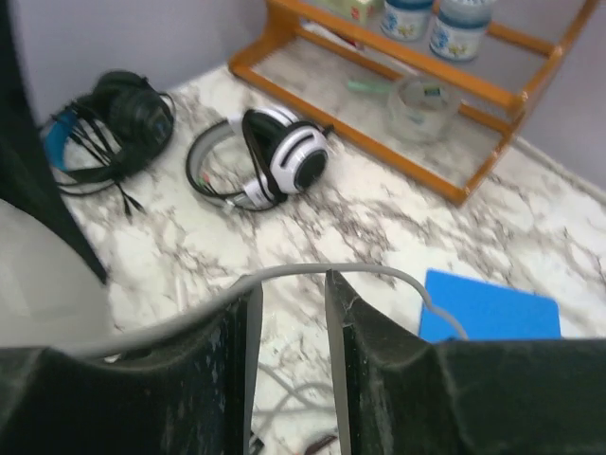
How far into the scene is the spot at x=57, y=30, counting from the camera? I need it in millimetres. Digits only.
572

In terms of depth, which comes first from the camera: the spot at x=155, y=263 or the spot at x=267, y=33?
spot at x=155, y=263

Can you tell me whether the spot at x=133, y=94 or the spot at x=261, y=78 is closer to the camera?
spot at x=133, y=94

